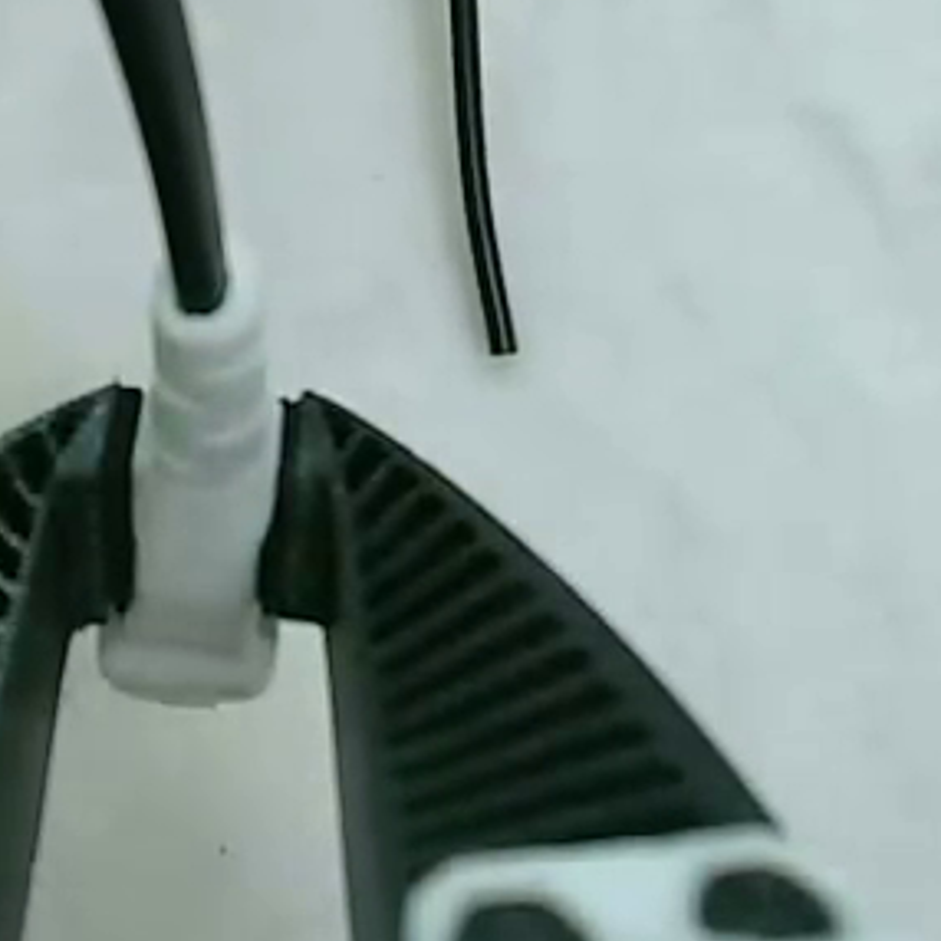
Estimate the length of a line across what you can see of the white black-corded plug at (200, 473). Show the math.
Physical size ≈ 1.2 cm
Opposite edges: (137, 464), (274, 484)
Size in the image = √((274 - 137)² + (484 - 464)²) = 138 px
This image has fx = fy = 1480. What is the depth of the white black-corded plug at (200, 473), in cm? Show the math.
Depth = focal length × physical size / size in the image = 1480 × 1.2 / 138 = 12.9 cm
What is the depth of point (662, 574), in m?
0.17
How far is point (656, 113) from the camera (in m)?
0.18
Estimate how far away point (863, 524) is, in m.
0.17
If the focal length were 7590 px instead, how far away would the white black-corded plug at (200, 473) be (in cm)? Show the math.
Depth = focal length × physical size / size in the image = 7590 × 1.2 / 138 = 66.0 cm
